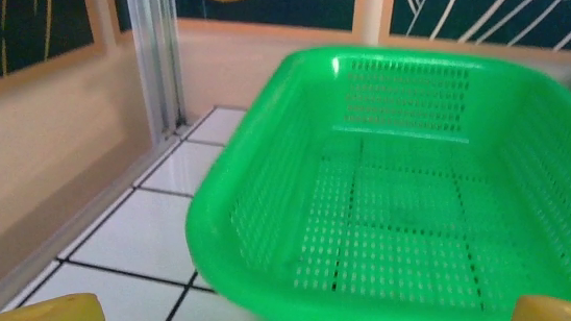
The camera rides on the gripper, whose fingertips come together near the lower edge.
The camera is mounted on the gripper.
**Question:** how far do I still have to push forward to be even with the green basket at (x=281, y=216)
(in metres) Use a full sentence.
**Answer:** Only counting the approach direction, the green basket at (x=281, y=216) is forward of the fingertip plane by 0.205 metres.

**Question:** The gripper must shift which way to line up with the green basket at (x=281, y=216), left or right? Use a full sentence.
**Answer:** To reach the green basket at (x=281, y=216), the hand has to go left.

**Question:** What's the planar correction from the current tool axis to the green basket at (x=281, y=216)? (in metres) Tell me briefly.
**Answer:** You'd move 0.017 metres left and 0.108 metres down.

